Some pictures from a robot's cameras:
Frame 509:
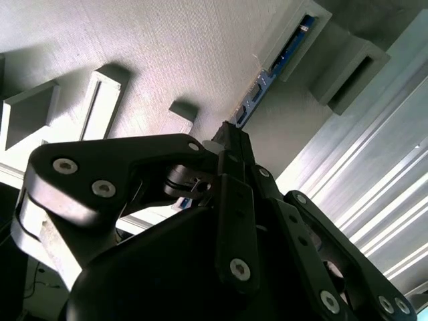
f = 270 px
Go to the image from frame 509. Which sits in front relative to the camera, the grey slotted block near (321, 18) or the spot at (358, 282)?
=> the spot at (358, 282)
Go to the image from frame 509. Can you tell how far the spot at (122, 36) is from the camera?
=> 14.9 centimetres
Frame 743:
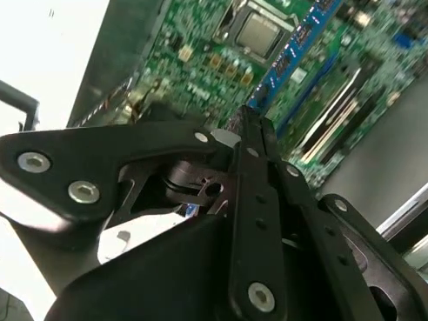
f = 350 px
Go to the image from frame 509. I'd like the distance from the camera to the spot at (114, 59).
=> 15.6 centimetres
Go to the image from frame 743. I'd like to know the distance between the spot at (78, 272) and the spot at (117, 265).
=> 1.1 centimetres
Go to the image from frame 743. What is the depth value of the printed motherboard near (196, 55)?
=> 35.4 centimetres
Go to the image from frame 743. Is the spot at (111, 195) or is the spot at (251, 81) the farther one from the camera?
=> the spot at (251, 81)
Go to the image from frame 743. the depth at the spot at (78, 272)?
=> 7.3 centimetres
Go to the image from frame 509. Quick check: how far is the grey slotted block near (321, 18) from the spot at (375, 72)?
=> 3.9 centimetres
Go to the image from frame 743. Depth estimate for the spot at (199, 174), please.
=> 11.4 centimetres
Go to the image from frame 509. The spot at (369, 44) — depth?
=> 12.1 centimetres
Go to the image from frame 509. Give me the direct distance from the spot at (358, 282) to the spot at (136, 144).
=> 9.3 centimetres
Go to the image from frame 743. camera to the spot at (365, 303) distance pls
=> 7.5 centimetres
